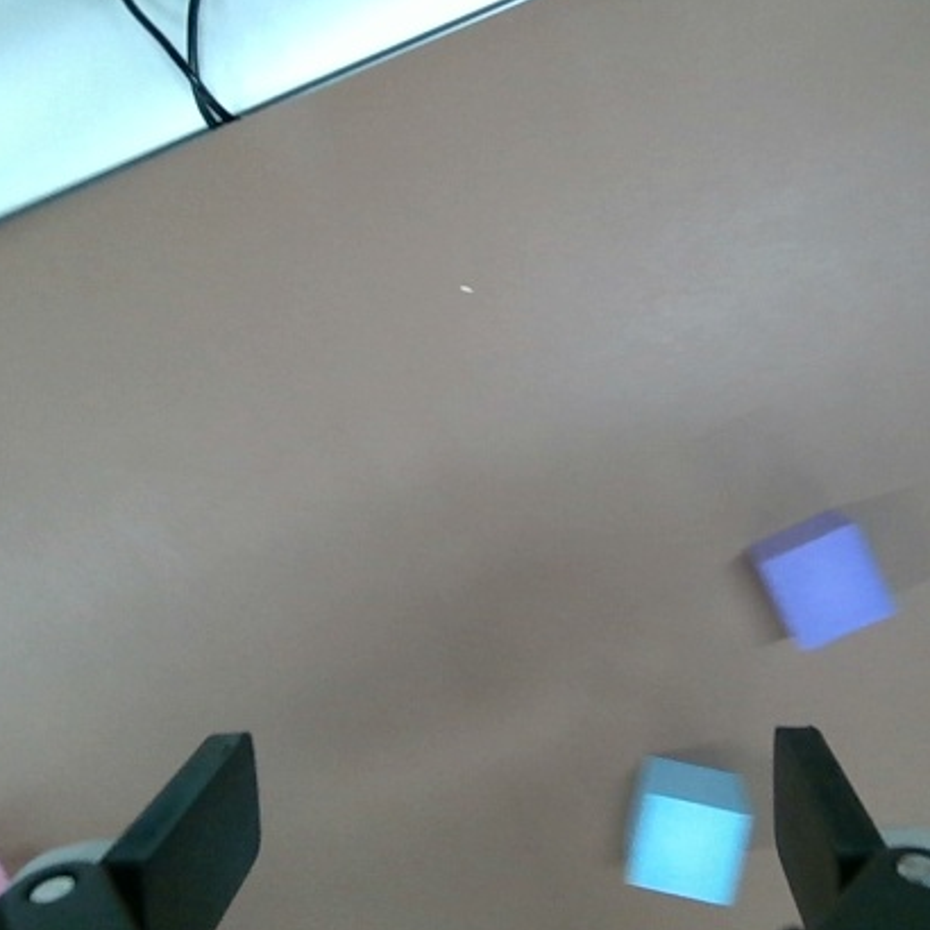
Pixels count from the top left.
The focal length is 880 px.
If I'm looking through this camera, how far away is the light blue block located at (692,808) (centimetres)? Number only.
53.3
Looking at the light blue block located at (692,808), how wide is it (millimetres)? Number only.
71
